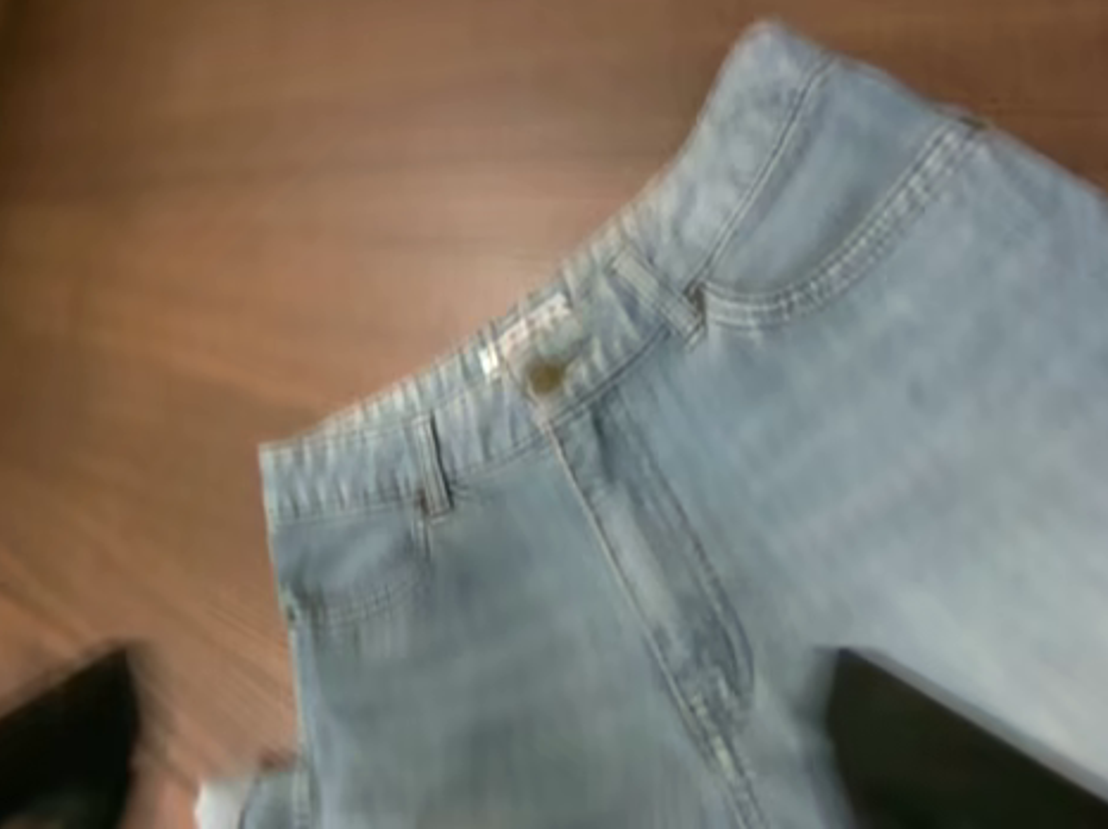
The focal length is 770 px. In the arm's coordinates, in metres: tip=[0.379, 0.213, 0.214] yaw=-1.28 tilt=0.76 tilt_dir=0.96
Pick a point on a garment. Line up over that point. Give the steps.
Garment: pixel (857, 416)
Spot straight below the gripper: (811, 569)
Error right in the picture ≈ 0.019 m
Error up in the picture ≈ 0.056 m
Picture right, in the arm's axes = (cos(yaw), sin(yaw)) = (cos(-1.28), sin(-1.28)) = (0.287, -0.958)
Picture up, in the arm's axes = (-sin(yaw), cos(yaw)) = (0.958, 0.287)
Move = error right × picture right + error up × picture up = 0.019 × (0.287, -0.958) + 0.056 × (0.958, 0.287) = (0.059, -0.002) m
Target = tip + move = (0.379, 0.213) + (0.059, -0.002) = (0.438, 0.211) m
Distance to move = √(0.059² + (-0.002)²) = 0.059 m
Lined up already (within 0.02 m)? 0.059 ≥ 0.02, so no
